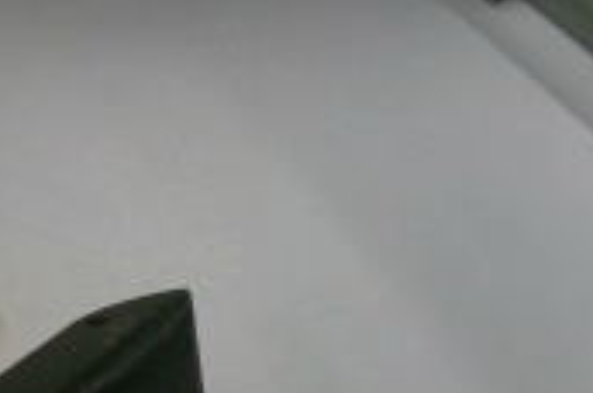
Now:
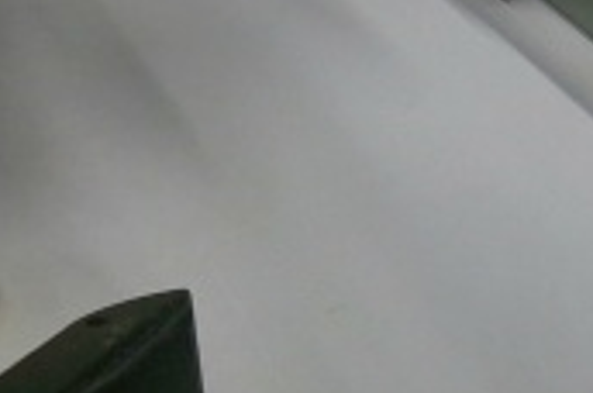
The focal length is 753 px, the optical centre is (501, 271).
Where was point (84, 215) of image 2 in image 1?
[75, 222]
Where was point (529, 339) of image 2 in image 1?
[517, 342]
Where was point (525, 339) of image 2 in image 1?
[514, 342]
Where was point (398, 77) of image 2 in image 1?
[387, 83]
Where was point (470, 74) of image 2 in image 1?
[459, 79]
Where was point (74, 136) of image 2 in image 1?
[64, 143]
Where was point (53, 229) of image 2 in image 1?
[44, 236]
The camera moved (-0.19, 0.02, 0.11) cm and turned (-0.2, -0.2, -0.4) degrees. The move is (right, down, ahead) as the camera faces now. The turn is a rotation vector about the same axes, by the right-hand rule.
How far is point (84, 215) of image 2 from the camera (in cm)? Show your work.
Match in image 1: (75, 222)
Lens distortion: small
Without the rotation = (75, 222) rotated by (0.2, 0.2, 0.4) degrees = (79, 216)
Shift in x = 79 - 84 = -5 px, too small to triangulate
Depth ≈ 16.8 cm
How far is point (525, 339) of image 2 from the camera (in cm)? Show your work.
Match in image 1: (514, 342)
Lens distortion: small
Without the rotation = (514, 342) rotated by (0.2, 0.2, 0.4) degrees = (516, 339)
Shift in x = 516 - 525 = -9 px, too small to triangulate
Depth ≈ 15.6 cm
